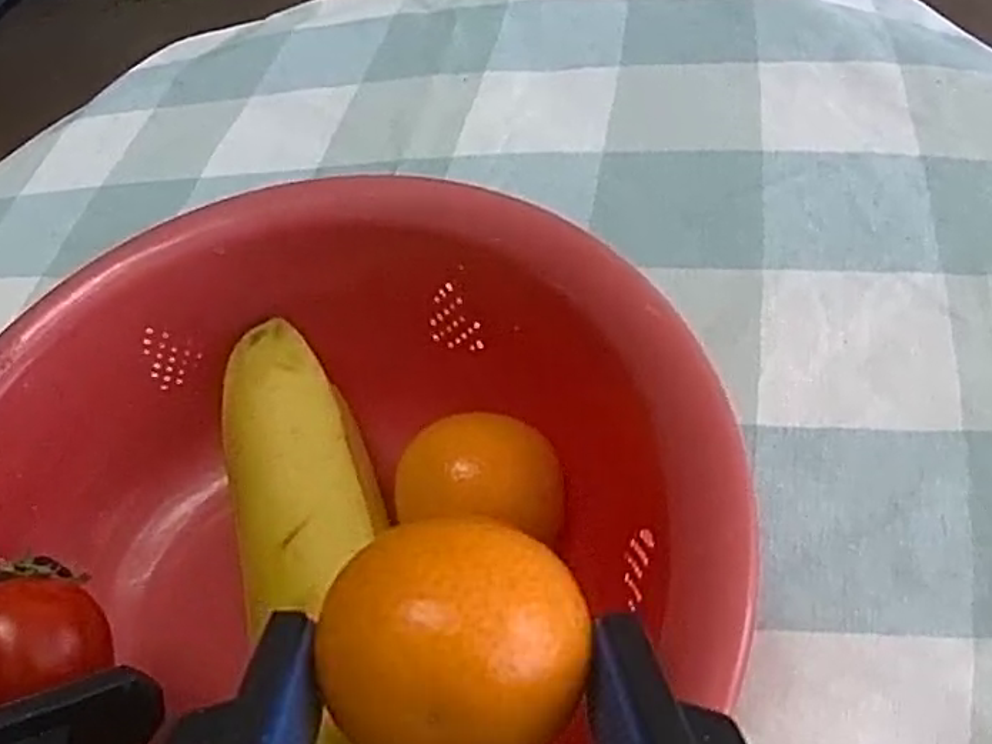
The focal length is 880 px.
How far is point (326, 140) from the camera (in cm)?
32.3
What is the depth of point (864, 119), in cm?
25.9
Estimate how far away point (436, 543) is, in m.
0.111
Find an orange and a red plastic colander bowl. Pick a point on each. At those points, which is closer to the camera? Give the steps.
Orange: pixel (451, 639), depth ≈ 10.2 cm
Red plastic colander bowl: pixel (436, 297), depth ≈ 20.8 cm
Depths: 10.2 < 20.8
Closer to the camera: orange
